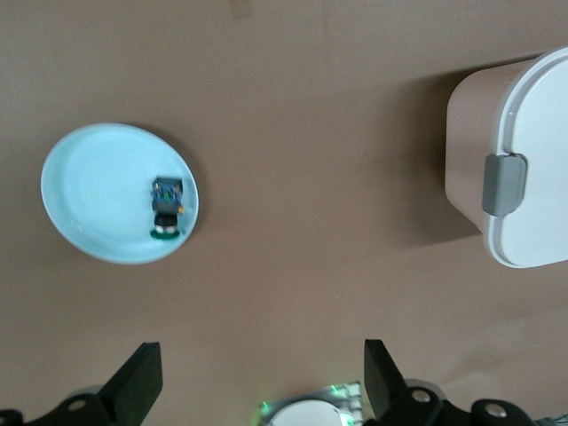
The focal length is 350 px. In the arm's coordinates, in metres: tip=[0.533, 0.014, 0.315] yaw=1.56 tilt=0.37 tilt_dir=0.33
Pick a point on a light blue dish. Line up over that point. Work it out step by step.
Light blue dish: pixel (99, 172)
Going straight down, the gripper lands at: (246, 161)
Error right in the picture ≈ -0.185 m
Error up in the picture ≈ -0.003 m
Picture right, in the arm's axes = (cos(yaw), sin(yaw)) = (cos(1.56), sin(1.56)) = (0.011, 1.000)
Picture up, in the arm's axes = (-sin(yaw), cos(yaw)) = (-1.000, 0.011)
Move = error right × picture right + error up × picture up = -0.185 × (0.011, 1.000) + (-0.003) × (-1.000, 0.011) = (0.001, -0.185) m
Goal = tip + move = (0.533, 0.014) + (0.001, -0.185) = (0.534, -0.171) m
Length of the move = √(0.001² + (-0.185)²) = 0.185 m
Lined up before the move (within 0.02 m)? 0.185 ≥ 0.02, so no
